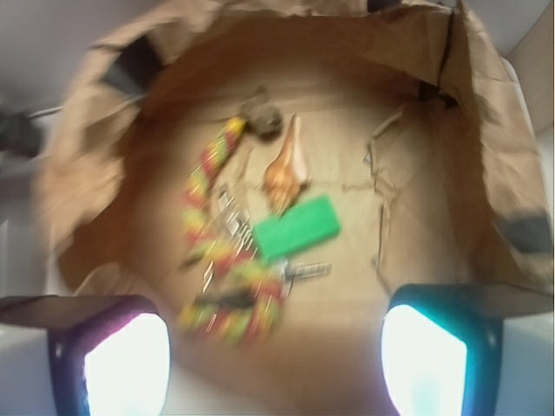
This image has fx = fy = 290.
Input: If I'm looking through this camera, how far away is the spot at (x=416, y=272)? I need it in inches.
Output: It's about 8.1 in away.
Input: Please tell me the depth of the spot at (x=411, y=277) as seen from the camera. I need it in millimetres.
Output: I'd say 204 mm.
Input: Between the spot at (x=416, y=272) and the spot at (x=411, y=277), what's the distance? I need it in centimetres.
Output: Just about 0.6 cm.
